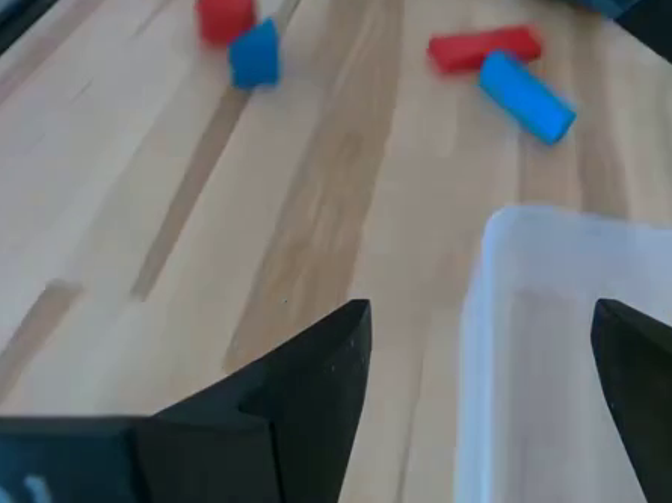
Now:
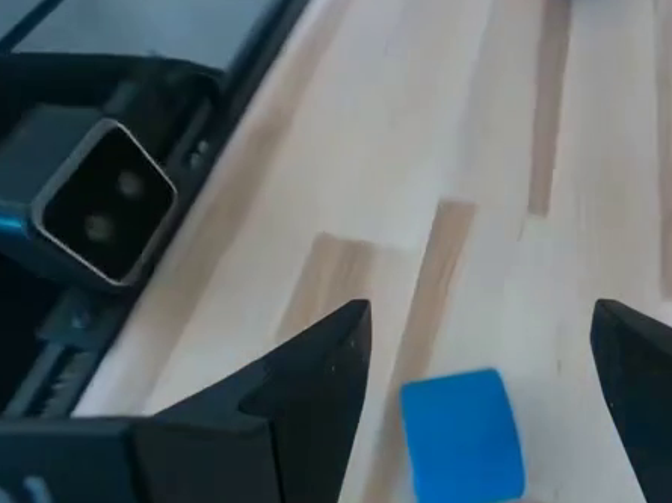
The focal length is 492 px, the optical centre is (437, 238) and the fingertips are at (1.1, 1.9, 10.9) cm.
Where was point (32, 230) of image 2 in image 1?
out of view
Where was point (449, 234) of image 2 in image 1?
[44, 317]
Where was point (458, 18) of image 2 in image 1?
[134, 105]
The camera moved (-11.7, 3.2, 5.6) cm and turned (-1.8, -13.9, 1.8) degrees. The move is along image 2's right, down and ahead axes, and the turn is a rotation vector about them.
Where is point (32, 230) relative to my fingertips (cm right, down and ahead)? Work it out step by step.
Match in image 1: out of view, so can't triangulate
Estimated depth ~ 13.5 cm
Right of the camera ~ -11.3 cm
Down from the camera ~ -0.2 cm
From the fingertips = (right, down, depth) - fingertips = (-11.3, -0.2, 13.5) - (1.1, 1.9, 10.9) = (-12.4, -2.1, 2.6) cm
If I closed now, would that point be between the fingertips? no
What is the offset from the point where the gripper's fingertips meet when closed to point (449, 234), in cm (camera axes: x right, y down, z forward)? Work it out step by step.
Match in image 1: (44, 317)
Lens distortion: small
Without the rotation = (44, 317) rotated by (1.8, 13.9, -1.8) degrees = (214, 300)
Disparity in x = 214 - 449 = -235 px
Pixels from centre = 214 - 437 = -223 px
Depth = (focal length * move right - pixels from centre * move ahead) / disparity = (492 * (-11.7) - (-223) * 5.6) / (-235) = (-5756.4 - (-1248.8)) / (-235) = -4507.6 / (-235) = 19.2 cm
Right of the camera = (x - centre x) * depth / focal length = (449 - 437) * 19.2 / 492 = 0.5 cm
Down from the camera = (y - centre y) * depth / focal length = (234 - 238) * 19.2 / 492 = -0.2 cm
From the fingertips = (right, down, depth) - fingertips = (0.5, -0.2, 19.2) - (1.1, 1.9, 10.9) = (-0.6, -2.1, 8.3) cm
If I closed now, would that point be between the fingertips? no
